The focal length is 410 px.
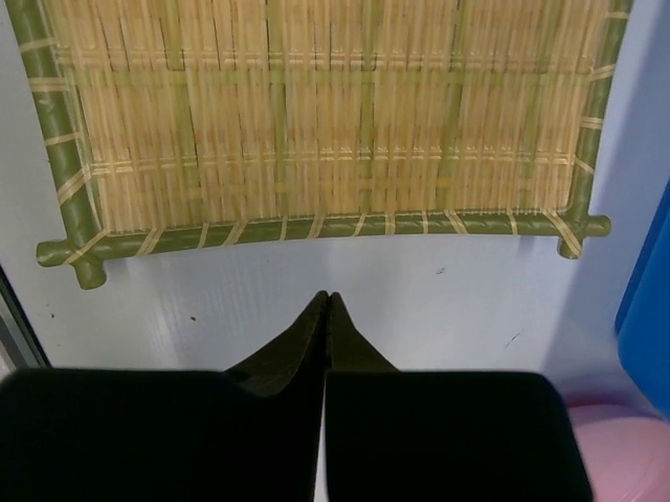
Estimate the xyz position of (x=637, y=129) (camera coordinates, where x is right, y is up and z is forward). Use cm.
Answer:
(13.3, 5.4, 18.4)

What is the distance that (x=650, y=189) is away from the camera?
0.201 metres

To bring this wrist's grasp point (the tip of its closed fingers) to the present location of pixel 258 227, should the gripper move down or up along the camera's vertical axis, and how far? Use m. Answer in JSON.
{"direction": "up", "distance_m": 0.028}

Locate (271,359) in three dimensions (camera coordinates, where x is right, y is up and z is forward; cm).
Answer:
(-1.5, -2.3, 8.6)

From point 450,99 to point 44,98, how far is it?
14.2 centimetres

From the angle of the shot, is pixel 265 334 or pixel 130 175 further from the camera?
pixel 265 334

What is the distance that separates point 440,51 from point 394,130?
33mm

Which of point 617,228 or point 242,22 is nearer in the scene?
point 242,22

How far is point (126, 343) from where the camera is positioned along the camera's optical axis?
0.199 meters

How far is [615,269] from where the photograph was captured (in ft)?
0.731

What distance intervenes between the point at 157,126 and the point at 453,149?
0.114 m

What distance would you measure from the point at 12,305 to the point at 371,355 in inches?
7.03

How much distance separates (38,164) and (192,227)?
6.2 cm

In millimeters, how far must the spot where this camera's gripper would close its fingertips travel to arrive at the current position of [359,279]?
54

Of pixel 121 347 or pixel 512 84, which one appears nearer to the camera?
pixel 512 84

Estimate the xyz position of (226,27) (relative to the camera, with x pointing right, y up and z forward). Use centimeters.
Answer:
(-4.0, 7.4, 13.7)

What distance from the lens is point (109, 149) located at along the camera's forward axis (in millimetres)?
143

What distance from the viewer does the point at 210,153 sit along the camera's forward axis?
15.4cm

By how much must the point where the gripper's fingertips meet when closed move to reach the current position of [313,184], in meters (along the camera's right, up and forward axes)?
(-0.007, 0.045, 0.018)

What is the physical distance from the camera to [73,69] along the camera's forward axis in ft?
0.435

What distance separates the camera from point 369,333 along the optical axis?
0.218 m

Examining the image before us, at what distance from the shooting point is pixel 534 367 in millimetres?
252

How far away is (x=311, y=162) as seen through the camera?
0.163 m

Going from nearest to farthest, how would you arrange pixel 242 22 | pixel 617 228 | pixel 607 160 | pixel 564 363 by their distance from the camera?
pixel 242 22
pixel 607 160
pixel 617 228
pixel 564 363

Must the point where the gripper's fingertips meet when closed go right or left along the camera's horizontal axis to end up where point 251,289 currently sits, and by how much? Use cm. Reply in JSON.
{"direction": "left", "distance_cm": 3.8}

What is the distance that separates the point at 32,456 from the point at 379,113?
0.492 feet

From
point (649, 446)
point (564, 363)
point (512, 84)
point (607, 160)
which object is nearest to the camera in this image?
point (512, 84)
